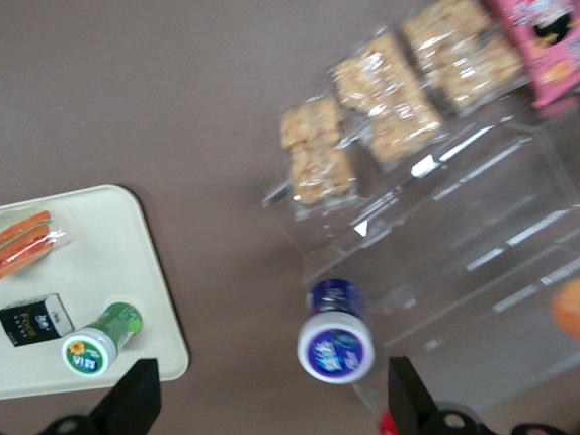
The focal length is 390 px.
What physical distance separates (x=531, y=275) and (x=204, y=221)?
37.2 centimetres

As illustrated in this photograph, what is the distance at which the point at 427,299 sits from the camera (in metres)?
0.444

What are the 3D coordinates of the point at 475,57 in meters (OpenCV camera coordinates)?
(0.161, -0.140, 0.336)

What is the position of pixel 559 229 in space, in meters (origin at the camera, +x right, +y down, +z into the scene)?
(0.285, 0.012, 0.401)

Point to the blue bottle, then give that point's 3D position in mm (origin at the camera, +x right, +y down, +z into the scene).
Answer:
(335, 341), at (34, 92, 286)

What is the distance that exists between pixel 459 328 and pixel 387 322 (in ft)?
0.276

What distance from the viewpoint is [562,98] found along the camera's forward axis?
0.331 metres

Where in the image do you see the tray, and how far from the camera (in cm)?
(126, 242), 47.8 cm

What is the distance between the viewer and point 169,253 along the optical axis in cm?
47.7

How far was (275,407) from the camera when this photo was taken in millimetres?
516

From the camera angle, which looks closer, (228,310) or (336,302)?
(336,302)

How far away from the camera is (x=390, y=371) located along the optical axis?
0.428 ft

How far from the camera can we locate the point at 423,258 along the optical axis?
432 mm

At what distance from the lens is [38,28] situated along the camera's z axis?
16.81 inches

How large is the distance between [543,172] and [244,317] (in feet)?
1.221

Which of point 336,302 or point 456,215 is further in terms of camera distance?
point 456,215

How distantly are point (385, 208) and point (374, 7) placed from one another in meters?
0.201

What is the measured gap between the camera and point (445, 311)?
445mm

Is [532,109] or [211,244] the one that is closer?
[532,109]
